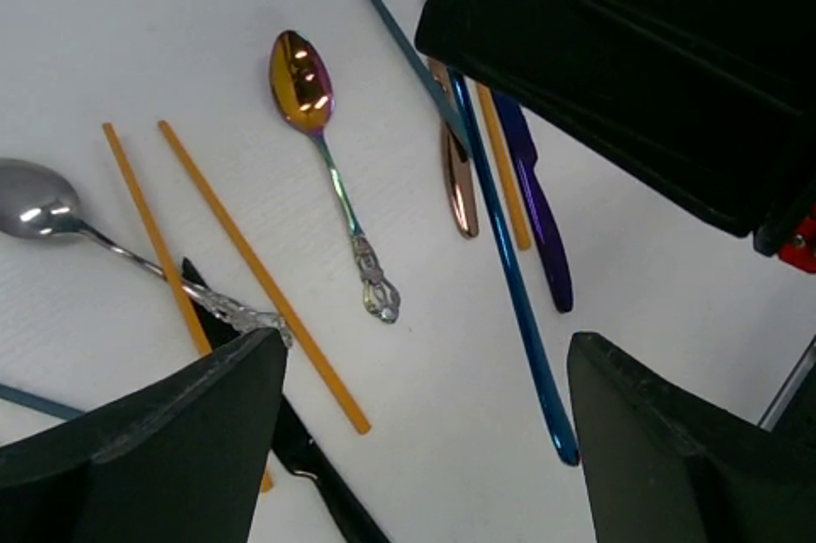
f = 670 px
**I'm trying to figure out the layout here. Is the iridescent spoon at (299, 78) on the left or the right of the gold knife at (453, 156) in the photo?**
left

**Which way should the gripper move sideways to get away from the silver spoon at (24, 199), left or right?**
right

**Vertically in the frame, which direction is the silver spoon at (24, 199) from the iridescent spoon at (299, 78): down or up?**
down

